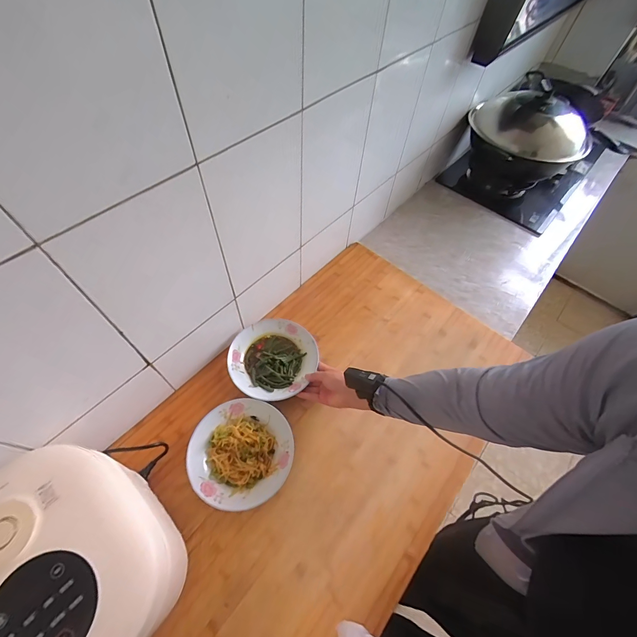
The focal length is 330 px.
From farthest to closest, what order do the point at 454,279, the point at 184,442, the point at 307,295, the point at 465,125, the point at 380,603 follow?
1. the point at 465,125
2. the point at 454,279
3. the point at 307,295
4. the point at 184,442
5. the point at 380,603

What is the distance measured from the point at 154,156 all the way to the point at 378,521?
2.208ft

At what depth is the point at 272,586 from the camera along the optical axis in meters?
0.536

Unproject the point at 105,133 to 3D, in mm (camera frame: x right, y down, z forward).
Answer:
(-233, -202, 356)

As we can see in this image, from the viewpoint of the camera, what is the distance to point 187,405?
69.8cm

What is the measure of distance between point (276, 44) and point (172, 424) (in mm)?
680

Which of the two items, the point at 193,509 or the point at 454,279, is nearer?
the point at 193,509

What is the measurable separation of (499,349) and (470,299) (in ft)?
0.594

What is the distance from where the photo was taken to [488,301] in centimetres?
94.0

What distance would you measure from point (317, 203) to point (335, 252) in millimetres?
171

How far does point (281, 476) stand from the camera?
23.57 inches

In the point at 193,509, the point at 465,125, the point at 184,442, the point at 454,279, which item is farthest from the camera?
the point at 465,125

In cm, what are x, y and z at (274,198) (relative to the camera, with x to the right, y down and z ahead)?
(-8.6, -23.3, 63.1)

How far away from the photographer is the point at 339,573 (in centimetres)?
54.8

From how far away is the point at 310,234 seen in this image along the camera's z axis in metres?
0.947

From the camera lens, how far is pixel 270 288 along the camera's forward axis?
0.952m

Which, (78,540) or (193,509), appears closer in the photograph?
(78,540)

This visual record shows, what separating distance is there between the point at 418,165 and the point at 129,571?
1.238 m

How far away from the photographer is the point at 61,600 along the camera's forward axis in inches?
14.32

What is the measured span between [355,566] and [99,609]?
37.4cm

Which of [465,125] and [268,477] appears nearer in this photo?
[268,477]

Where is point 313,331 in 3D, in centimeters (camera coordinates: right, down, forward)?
(-1.2, 3.1, 80.9)

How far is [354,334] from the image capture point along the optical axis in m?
0.811
